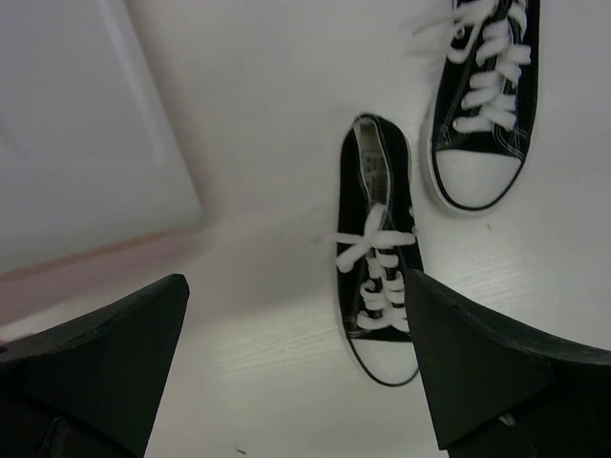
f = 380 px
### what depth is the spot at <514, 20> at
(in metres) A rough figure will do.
0.28 m

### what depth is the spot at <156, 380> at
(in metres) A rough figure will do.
0.12 m

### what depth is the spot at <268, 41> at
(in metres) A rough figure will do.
0.37 m

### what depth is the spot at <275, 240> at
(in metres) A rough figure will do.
0.39 m

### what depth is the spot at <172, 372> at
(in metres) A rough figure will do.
0.44 m

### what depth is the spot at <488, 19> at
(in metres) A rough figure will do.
0.28 m

